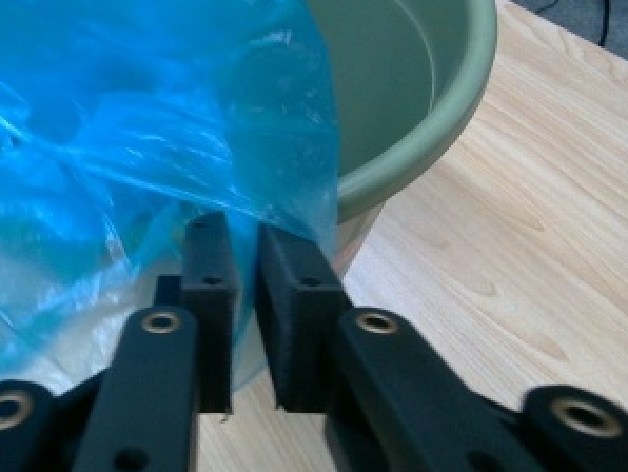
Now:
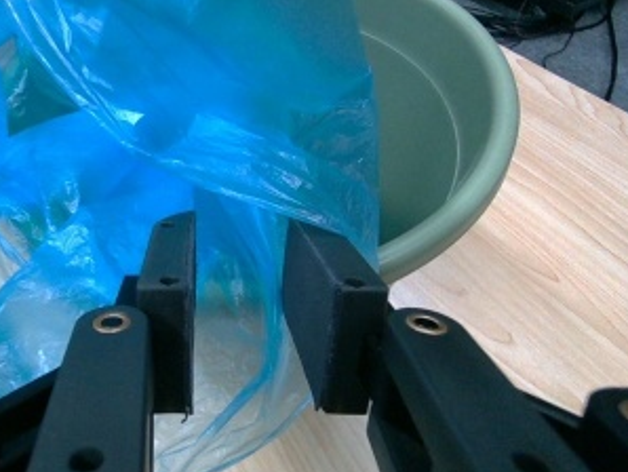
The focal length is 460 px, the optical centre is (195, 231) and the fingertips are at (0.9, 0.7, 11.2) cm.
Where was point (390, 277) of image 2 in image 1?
[353, 211]
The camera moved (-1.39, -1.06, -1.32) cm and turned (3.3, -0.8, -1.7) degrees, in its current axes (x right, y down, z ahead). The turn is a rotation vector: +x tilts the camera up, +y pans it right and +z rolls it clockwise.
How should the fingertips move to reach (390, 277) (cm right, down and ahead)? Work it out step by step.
Same point in image 1: (353, 211)
Lens distortion: small
Corrected for the turn = (353, 211) rotated by (-3.3, 0.8, 1.7) degrees = (360, 242)
Disparity in y = 242 − 277 = -35 px
Pixels from centre = 242 − 231 = 11 px
Depth = (focal length × move down − pixels from centre × move ahead) ÷ disparity = (460 × (-1.06) − 11 × (-1.32)) ÷ (-35) = (-487.6 − (-14.52)) ÷ (-35) = -473.08 ÷ (-35) = 13.5 cm
Right of the camera = (x − centre x) × depth ÷ focal length = (390 − 195) × 13.5 ÷ 460 = 5.7 cm
Down from the camera = (y − centre y) × depth ÷ focal length = (277 − 231) × 13.5 ÷ 460 = 1.4 cm
Offset = (right, down, depth) − fingertips = (5.7, 1.4, 13.5) − (0.9, 0.7, 11.2) = (4.8, 0.7, 2.3) cm
Between the fingers? no
